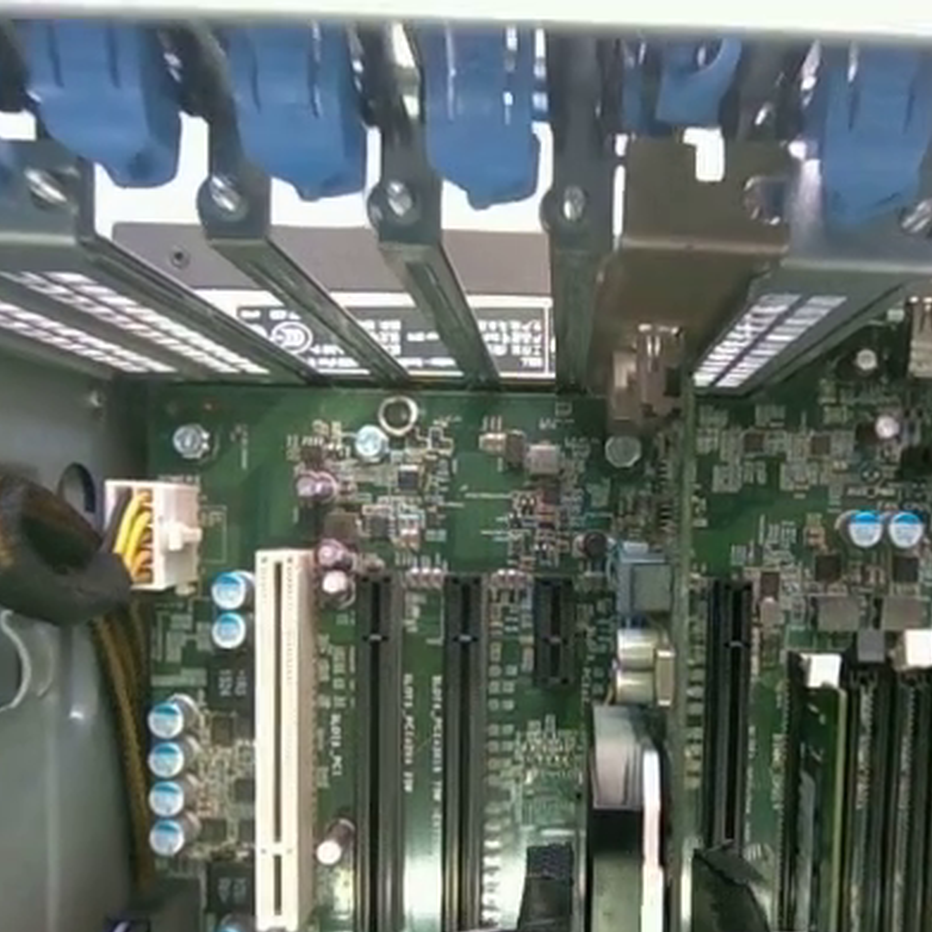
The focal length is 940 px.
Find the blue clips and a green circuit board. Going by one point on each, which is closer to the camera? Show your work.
Blue clips: at (296, 108), depth ≈ 9.6 cm
Green circuit board: at (425, 475), depth ≈ 21.9 cm
Compare the depths: 9.6 < 21.9
Closer: blue clips
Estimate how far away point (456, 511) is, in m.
0.220
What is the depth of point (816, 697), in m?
0.213
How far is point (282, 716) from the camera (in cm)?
21.1
